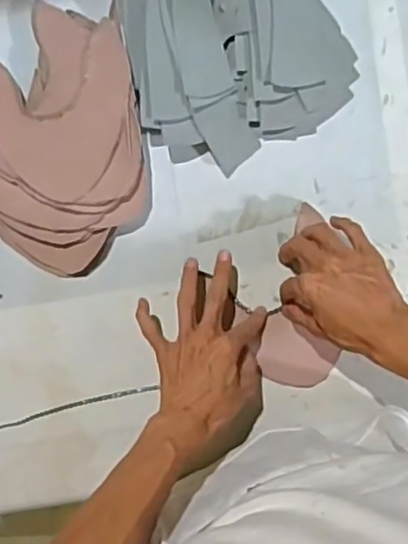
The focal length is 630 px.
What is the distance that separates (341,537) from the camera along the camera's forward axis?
35.3 centimetres

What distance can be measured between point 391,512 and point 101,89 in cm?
49.3

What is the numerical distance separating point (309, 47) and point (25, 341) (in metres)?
0.418

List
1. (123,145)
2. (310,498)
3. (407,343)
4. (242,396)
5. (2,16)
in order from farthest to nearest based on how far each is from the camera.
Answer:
(2,16) → (123,145) → (242,396) → (407,343) → (310,498)

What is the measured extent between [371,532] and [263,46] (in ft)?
1.537

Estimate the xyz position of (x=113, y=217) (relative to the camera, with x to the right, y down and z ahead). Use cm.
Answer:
(-9.8, -5.6, 68.7)

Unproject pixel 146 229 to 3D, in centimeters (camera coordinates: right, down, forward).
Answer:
(-6.2, -4.4, 68.8)

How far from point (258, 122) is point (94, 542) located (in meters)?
0.443

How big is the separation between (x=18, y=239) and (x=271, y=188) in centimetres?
27.5

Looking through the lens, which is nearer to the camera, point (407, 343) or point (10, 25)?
point (407, 343)

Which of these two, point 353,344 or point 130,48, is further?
point 130,48

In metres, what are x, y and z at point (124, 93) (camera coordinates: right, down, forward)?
(-0.081, -0.175, 0.663)

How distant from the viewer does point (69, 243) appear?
2.205ft

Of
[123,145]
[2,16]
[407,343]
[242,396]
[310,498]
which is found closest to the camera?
[310,498]

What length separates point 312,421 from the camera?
0.646 meters

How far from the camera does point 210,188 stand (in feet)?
2.246

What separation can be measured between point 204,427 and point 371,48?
1.383 ft

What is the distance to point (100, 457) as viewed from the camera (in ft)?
2.145

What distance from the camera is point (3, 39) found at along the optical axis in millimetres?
727

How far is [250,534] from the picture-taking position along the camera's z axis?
0.388 meters

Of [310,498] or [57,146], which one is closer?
[310,498]

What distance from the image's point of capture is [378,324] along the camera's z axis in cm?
52.9

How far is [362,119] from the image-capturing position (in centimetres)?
68.2
